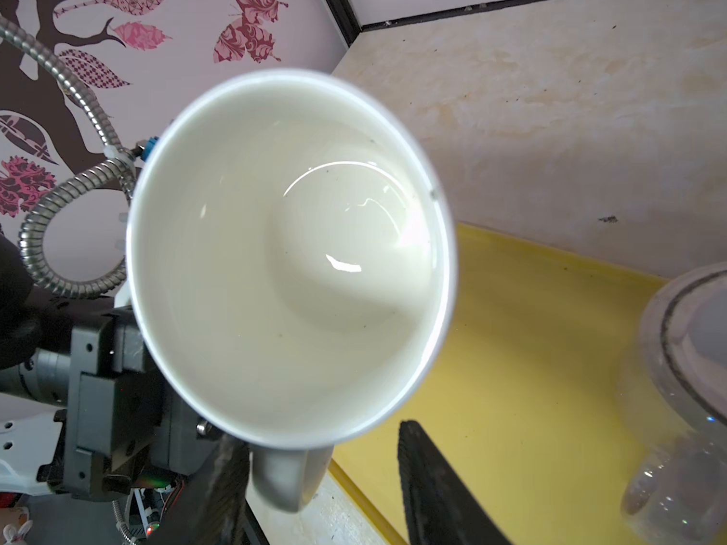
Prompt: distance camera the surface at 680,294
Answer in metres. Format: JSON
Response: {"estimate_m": 0.173}

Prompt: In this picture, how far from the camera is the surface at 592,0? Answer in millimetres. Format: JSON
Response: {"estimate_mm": 429}

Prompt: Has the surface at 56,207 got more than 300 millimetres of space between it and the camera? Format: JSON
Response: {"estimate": false}

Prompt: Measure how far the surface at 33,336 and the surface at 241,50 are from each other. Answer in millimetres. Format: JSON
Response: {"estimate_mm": 614}

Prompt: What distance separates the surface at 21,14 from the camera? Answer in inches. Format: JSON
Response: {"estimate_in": 14.1}

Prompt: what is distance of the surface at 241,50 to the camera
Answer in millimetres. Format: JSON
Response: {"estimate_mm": 575}

